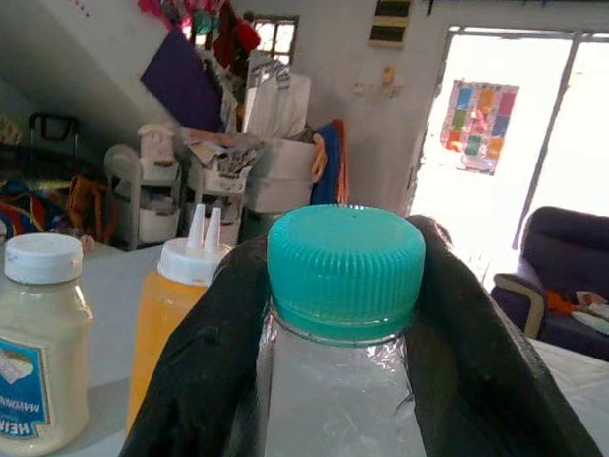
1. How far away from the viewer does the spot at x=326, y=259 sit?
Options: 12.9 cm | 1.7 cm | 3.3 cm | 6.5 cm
6.5 cm
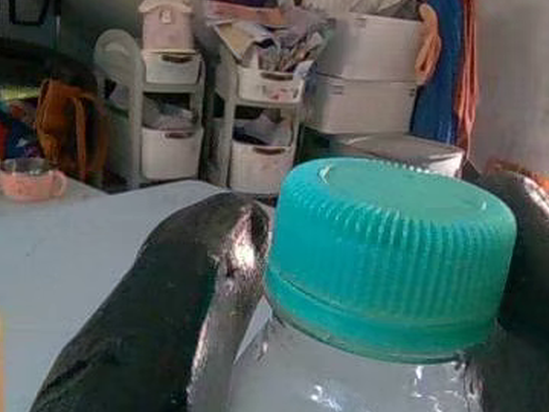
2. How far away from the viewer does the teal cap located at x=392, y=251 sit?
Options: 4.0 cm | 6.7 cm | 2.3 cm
6.7 cm
